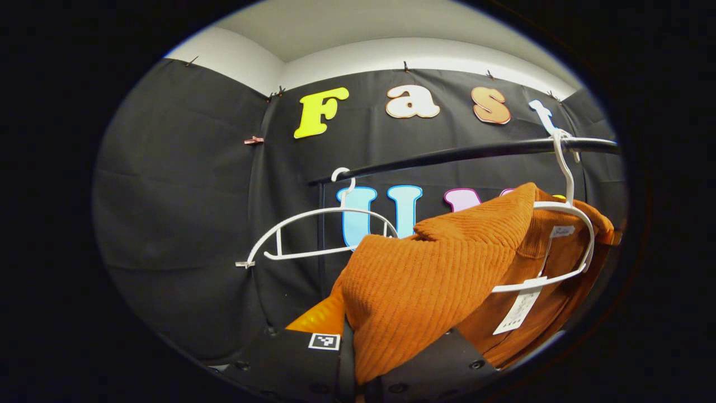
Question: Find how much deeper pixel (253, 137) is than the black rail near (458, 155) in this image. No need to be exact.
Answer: 65 cm.

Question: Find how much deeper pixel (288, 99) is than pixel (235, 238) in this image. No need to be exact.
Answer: 11 cm.

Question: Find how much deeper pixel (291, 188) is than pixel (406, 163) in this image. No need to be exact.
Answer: 56 cm.

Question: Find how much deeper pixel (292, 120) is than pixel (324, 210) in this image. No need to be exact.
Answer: 50 cm.

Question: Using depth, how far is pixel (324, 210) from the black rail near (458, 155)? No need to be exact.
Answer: 25 cm.

